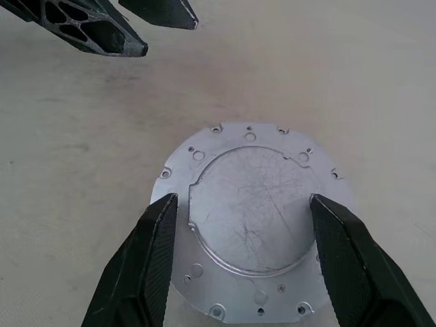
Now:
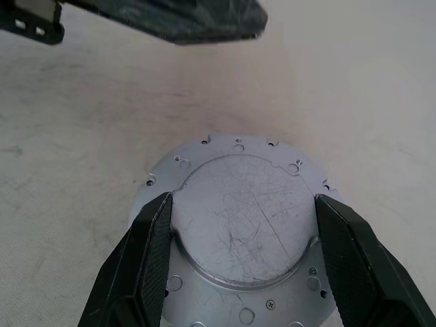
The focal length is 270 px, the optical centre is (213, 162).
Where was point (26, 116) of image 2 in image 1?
[90, 117]
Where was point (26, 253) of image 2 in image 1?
[85, 234]
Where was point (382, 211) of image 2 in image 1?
[415, 231]
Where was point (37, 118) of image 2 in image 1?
[98, 120]
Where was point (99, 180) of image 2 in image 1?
[149, 177]
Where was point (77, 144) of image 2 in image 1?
[131, 145]
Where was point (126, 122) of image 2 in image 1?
[174, 128]
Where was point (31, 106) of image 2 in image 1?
[95, 109]
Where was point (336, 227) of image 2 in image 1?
on the gripper
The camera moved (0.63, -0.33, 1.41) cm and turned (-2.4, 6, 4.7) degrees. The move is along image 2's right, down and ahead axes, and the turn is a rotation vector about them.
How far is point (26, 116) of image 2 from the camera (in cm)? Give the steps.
Same point in image 1: (90, 117)
Lens distortion: small
With the camera's turn undone = (90, 117) rotated by (2.4, -6, -4.7) degrees = (49, 115)
Parallax in x = 49 − 26 = 23 px
Pixels from centre = 49 − 213 = -164 px
Depth = (focal length × move right − pixels from centre × move ahead) ÷ parallax = (270 × 0.63 − (-164) × 1.41) ÷ 23 = (170.1 − (-231.24)) ÷ 23 = 401.34 ÷ 23 = 17.4 cm
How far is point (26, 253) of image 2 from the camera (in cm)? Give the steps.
Same point in image 1: (85, 234)
Lens distortion: small
With the camera's turn undone = (85, 234) rotated by (2.4, -6, -4.7) degrees = (57, 238)
Parallax in x = 57 − 26 = 31 px
Pixels from centre = 57 − 213 = -156 px
Depth = (focal length × move right − pixels from centre × move ahead) ÷ parallax = (270 × 0.63 − (-156) × 1.41) ÷ 31 = (170.1 − (-219.96)) ÷ 31 = 390.06 ÷ 31 = 12.6 cm
